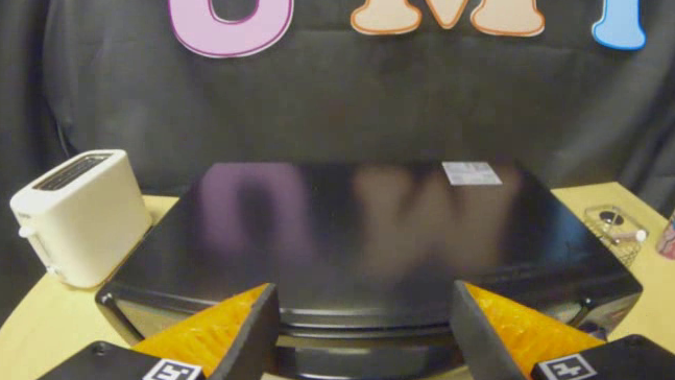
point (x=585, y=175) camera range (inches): 24
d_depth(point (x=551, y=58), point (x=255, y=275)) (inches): 12
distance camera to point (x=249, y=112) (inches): 23
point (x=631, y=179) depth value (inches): 23
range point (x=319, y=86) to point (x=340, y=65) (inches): 2
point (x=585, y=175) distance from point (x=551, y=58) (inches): 12
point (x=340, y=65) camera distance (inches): 20
